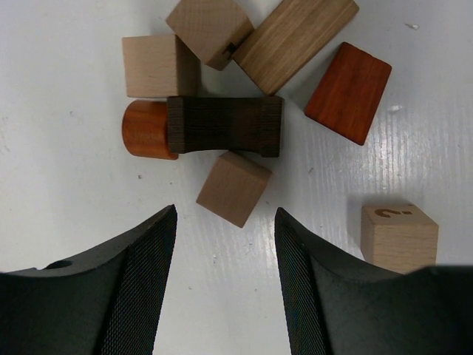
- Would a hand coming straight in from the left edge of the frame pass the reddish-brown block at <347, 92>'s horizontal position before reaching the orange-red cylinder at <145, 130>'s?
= no
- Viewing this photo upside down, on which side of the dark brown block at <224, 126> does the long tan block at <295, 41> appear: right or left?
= left
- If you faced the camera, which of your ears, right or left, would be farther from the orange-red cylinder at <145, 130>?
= left
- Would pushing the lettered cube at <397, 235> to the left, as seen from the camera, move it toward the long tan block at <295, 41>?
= yes
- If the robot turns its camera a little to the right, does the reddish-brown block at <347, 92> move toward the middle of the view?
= yes
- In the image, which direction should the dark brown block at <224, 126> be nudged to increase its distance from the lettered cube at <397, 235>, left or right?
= left
